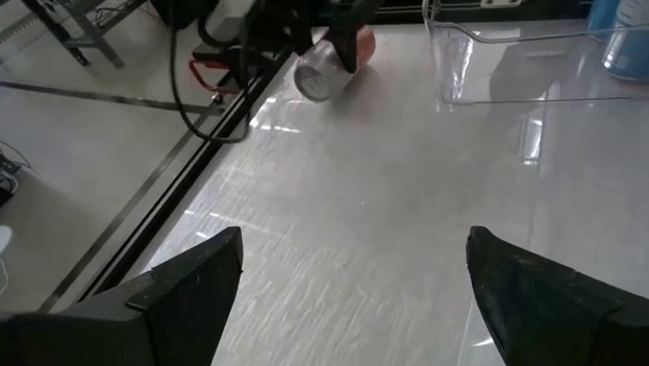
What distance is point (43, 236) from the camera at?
I'd estimate 192.4cm.

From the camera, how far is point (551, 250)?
That's 27.3cm.

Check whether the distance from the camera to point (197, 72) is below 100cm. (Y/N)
N

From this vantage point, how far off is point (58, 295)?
Point (58, 295) sits about 161.7cm away.

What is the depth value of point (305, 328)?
Its depth is about 29.1cm.

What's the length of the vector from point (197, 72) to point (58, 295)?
Around 153.1cm.

